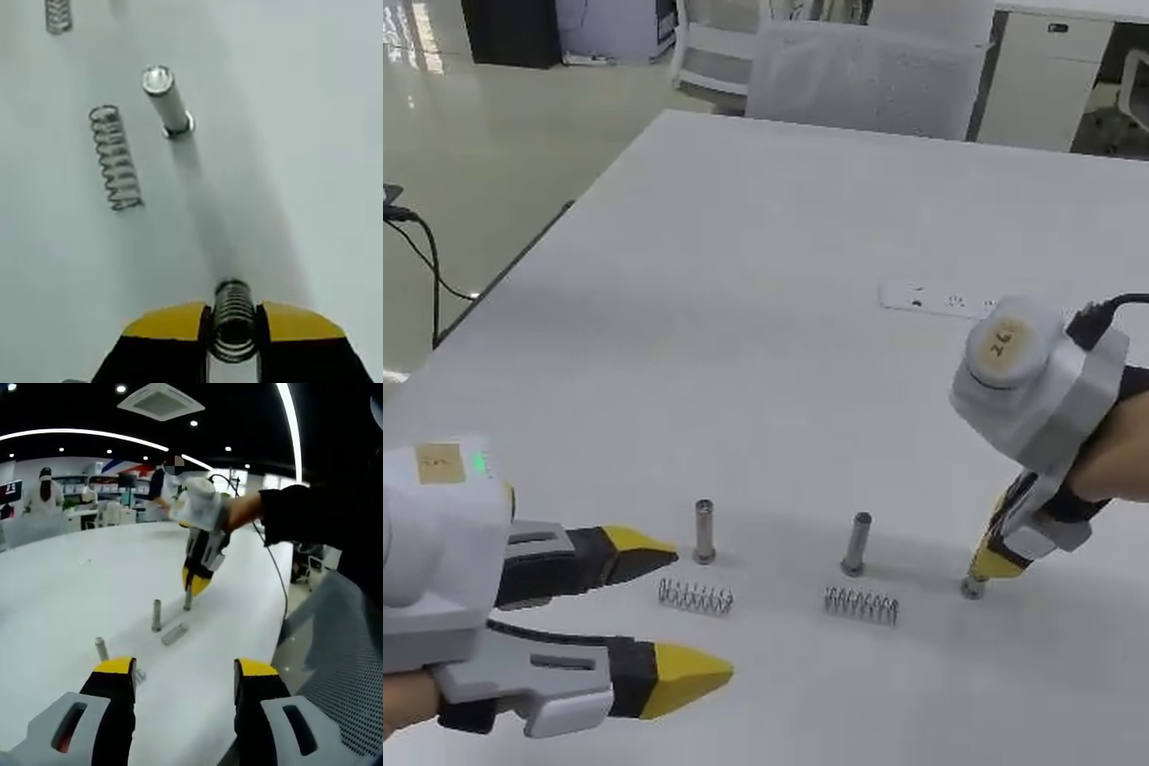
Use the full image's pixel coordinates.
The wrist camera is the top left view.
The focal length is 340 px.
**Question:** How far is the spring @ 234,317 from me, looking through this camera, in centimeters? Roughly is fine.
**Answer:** From where the picture was taken, the spring @ 234,317 is about 12 cm away.

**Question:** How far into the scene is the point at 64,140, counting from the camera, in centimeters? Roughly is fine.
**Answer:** The z-distance from the camera to the point at 64,140 is 18 cm.

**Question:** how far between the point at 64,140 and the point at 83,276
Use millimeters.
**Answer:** Measured point to point, the point at 64,140 and the point at 83,276 are 73 mm apart.

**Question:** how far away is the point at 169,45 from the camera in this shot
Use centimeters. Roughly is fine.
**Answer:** Measured from the camera, the point at 169,45 is 18 cm away.

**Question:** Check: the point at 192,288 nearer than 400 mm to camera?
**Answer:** Yes

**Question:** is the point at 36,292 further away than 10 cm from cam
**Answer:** Yes

